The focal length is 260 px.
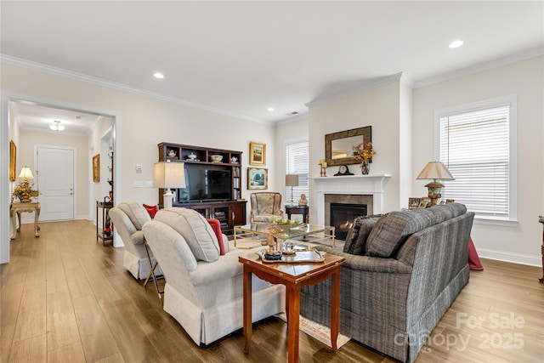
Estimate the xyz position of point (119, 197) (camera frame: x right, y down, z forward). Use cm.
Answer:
(-265, 28, 452)

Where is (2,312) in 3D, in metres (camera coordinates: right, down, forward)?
(-2.31, 1.12, 2.23)

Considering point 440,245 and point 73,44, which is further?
point 73,44

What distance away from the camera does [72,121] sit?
673 cm

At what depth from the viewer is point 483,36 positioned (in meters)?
3.15

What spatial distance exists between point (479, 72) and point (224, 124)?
4.78 meters

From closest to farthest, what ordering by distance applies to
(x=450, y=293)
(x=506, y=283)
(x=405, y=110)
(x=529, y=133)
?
1. (x=450, y=293)
2. (x=506, y=283)
3. (x=529, y=133)
4. (x=405, y=110)

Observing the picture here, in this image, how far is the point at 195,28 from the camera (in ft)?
9.73

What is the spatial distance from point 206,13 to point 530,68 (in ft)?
13.9

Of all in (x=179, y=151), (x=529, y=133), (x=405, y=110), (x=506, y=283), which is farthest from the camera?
(x=179, y=151)

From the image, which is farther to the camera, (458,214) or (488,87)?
(488,87)

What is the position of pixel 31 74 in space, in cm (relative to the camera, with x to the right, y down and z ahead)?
(-350, -156, 379)

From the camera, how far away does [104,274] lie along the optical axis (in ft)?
10.6

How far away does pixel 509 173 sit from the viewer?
3656mm

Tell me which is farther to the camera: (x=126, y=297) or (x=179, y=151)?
(x=179, y=151)

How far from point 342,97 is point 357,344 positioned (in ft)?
13.8

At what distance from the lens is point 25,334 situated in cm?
192

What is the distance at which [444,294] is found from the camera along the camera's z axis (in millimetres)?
2215

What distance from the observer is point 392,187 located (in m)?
4.30

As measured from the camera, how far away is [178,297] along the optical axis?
79.1 inches

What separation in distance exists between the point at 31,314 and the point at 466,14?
16.5 feet

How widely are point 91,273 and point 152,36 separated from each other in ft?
9.80

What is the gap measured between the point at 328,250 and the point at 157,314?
1.55 meters
